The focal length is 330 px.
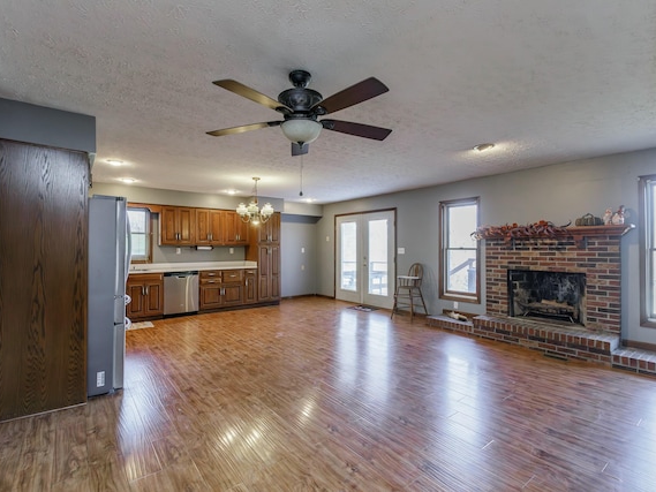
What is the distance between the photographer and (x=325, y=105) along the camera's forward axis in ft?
6.56

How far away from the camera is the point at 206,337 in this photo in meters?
4.93

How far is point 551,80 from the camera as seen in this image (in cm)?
228

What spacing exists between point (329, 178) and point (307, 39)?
3.59 metres

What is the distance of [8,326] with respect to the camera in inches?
99.7

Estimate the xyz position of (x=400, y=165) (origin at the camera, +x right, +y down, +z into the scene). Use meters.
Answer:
(1.02, -1.13, 4.59)

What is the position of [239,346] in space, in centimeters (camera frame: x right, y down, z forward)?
(-122, 137, 447)

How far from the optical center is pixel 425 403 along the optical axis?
2854 millimetres

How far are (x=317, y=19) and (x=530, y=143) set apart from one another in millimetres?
3034

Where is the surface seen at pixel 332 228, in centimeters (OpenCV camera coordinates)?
(12, -45, 853)

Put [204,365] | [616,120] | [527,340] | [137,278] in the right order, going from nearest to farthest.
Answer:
[616,120] < [204,365] < [527,340] < [137,278]

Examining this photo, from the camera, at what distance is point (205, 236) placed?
7.02 metres

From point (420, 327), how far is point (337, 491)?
13.1 feet

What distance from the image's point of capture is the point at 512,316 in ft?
16.3

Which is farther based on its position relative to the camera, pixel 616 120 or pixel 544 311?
pixel 544 311

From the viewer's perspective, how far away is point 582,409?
8.98ft

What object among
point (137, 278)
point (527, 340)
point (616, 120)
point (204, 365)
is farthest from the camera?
point (137, 278)

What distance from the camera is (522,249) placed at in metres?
4.81

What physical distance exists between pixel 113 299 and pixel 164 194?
390 centimetres

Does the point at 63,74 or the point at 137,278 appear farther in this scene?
the point at 137,278

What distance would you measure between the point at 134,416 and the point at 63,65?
2.63 meters

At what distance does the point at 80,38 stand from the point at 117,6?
457 mm

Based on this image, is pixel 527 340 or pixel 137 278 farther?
pixel 137 278
